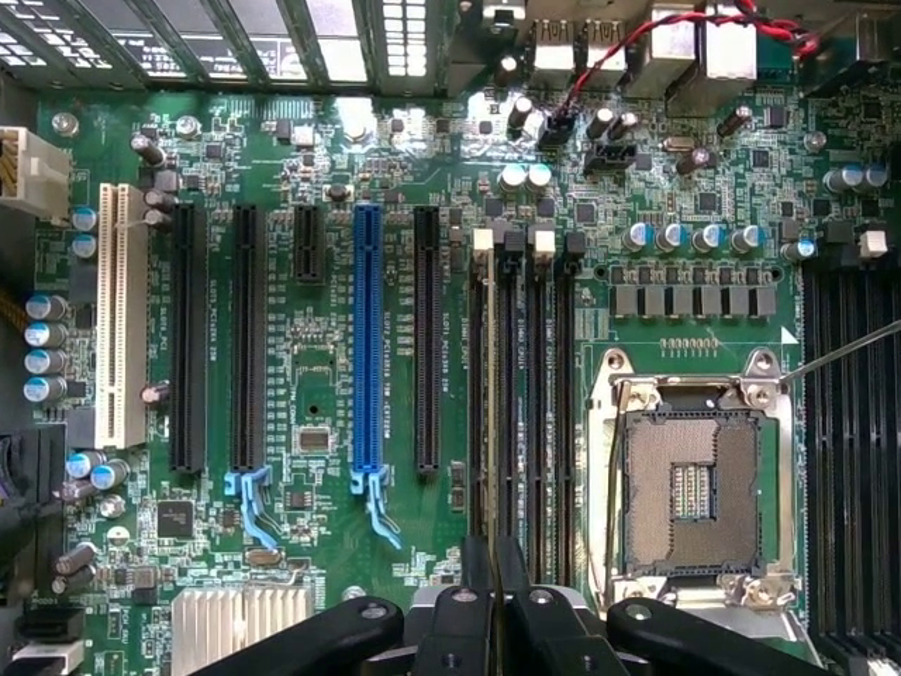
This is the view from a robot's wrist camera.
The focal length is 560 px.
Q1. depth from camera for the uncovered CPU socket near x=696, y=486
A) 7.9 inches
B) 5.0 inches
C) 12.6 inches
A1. A) 7.9 inches

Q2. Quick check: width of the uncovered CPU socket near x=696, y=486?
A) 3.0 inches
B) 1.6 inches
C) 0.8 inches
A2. A) 3.0 inches

